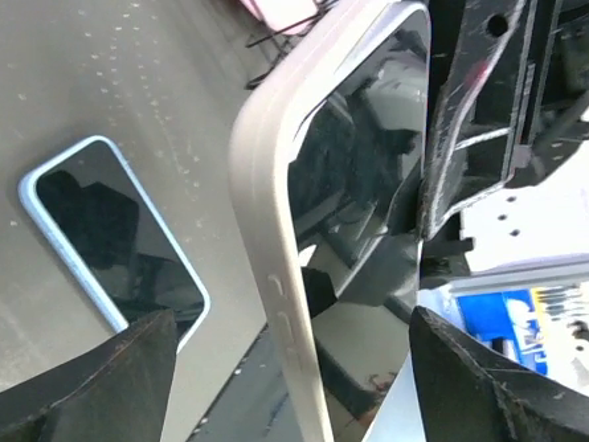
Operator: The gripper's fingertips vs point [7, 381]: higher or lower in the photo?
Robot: higher
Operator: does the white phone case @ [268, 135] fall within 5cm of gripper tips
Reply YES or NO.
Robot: NO
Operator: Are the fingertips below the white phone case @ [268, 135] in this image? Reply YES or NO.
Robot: YES
